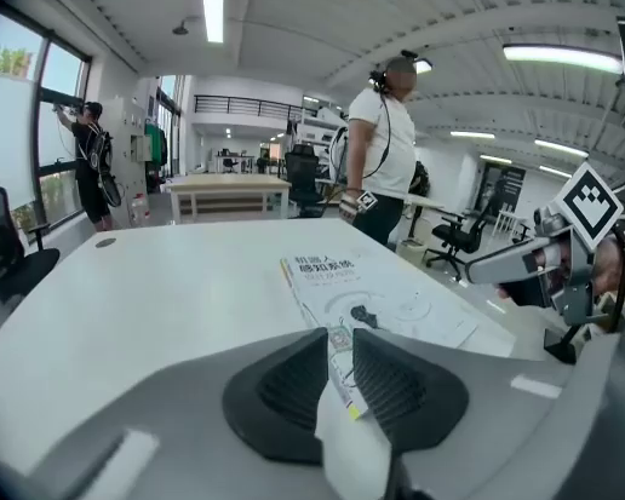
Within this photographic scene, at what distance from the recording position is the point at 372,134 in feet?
2.54

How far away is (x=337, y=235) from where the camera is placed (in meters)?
0.48

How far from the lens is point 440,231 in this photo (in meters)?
1.78

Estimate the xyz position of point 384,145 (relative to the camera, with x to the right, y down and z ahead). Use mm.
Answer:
(348, -522, 782)

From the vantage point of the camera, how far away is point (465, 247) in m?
1.60

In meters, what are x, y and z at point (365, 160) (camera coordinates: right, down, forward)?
(0.242, -0.426, 0.780)

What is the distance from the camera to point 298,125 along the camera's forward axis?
3.45 meters

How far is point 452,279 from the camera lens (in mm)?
1797

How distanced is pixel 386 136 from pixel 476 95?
338.5 centimetres

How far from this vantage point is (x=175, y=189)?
1223mm

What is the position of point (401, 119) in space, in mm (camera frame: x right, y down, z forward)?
(457, -702, 765)

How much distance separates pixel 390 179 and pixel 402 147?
192 mm

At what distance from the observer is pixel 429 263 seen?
2007mm

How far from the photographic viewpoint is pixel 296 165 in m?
2.53
